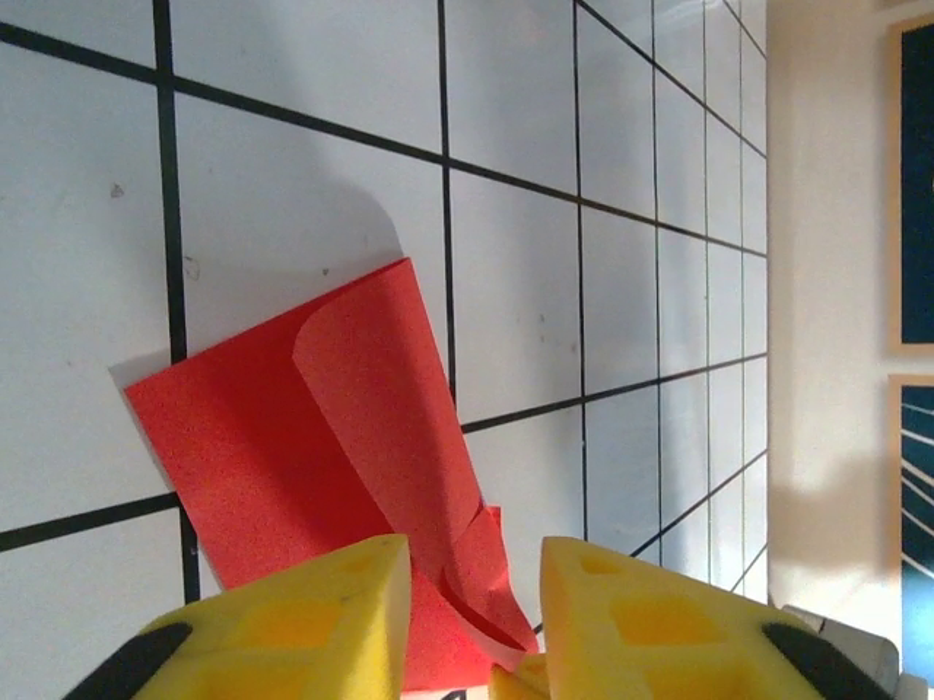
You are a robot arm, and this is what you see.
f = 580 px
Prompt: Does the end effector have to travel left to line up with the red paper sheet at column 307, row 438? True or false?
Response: true

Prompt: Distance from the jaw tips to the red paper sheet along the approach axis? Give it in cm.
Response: 6.9 centimetres

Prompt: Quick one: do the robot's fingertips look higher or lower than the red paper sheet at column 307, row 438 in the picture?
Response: lower

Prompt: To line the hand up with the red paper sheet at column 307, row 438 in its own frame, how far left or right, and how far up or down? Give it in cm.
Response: left: 4.7 centimetres, then down: 2.3 centimetres

